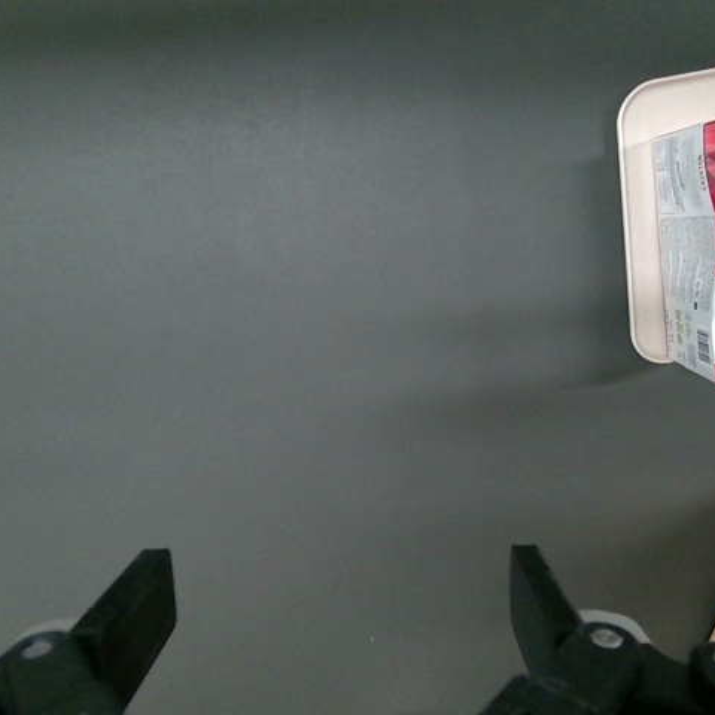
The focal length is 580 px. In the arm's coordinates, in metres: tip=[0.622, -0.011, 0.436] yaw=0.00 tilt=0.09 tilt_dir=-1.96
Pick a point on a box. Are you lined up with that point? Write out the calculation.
Box: pixel (711, 248)
Where the gripper would land: (378, 312)
Gap right in the image ~ 0.276 m
Gap up in the image ~ 0.066 m
Image right, in the arm's axes = (cos(yaw), sin(yaw)) = (cos(0.00), sin(0.00)) = (1.000, 0.000)
Image up, in the arm's axes = (-sin(yaw), cos(yaw)) = (0.000, 1.000)
Move = gap right * image right + gap up * image up = 0.276 * (1.000, 0.000) + 0.066 * (0.000, 1.000) = (0.276, 0.066) m
Target = tip + move = (0.622, -0.011) + (0.276, 0.066) = (0.898, 0.055) m
Length of the move = sqrt(0.276**2 + 0.066**2) = 0.284 m
Lined up (within 0.02 m)? 0.284 >= 0.02, so no
